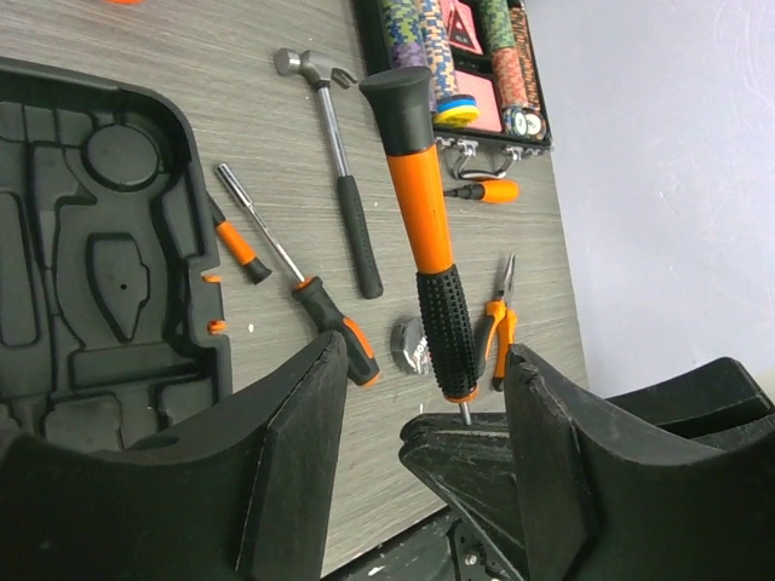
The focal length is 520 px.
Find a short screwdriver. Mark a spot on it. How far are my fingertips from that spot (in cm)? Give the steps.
Where the fingertips would meet: at (423, 356), depth ≈ 14.9 cm
Short screwdriver: at (311, 295), depth ≈ 39.2 cm
Forward = object depth − fingertip depth = 39.2 − 14.9 = 24.3 cm
Right of the fingertips ≈ -8.9 cm
Down from the fingertips ≈ -1.5 cm
Distance = √(forward² + right² + down²) = √(24.3² + (-8.9)² + (-1.5)²) = 25.9 cm
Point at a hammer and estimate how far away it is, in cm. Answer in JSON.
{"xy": [308, 63], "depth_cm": 42.9}
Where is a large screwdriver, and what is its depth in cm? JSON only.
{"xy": [394, 90], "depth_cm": 10.7}
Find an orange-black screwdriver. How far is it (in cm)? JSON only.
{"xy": [254, 269], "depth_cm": 37.0}
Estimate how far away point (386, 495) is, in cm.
44.5
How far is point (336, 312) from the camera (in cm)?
40.0
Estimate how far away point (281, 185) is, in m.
0.411
